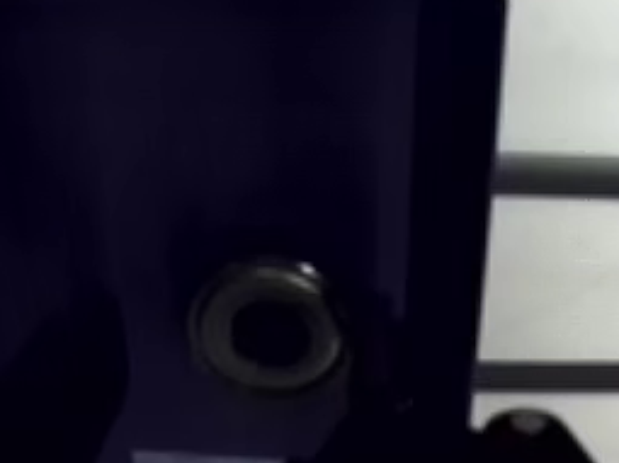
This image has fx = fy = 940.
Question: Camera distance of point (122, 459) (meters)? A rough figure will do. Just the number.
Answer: 0.22

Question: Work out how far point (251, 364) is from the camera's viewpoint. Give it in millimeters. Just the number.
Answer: 187

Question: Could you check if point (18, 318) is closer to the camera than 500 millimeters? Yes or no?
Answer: yes

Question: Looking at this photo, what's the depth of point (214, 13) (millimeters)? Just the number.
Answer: 164

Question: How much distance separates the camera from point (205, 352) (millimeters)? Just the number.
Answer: 187

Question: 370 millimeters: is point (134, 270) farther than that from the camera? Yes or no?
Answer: no

